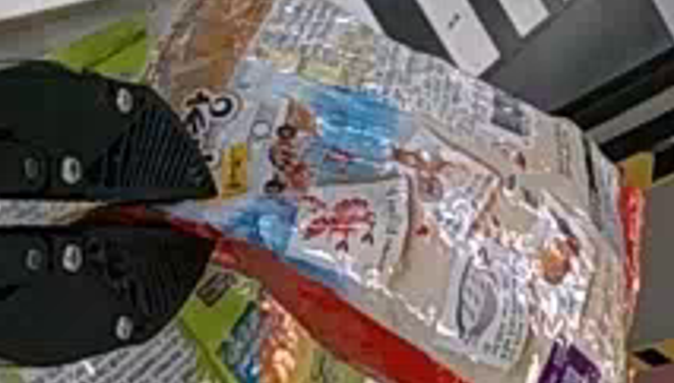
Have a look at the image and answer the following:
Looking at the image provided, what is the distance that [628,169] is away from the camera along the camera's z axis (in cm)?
206.3

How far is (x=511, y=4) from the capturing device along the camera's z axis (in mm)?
3013

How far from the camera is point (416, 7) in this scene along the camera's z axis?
7.587 feet

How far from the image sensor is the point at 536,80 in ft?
9.428

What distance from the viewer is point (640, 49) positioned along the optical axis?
15.172 feet

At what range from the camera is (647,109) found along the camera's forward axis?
2.623 m
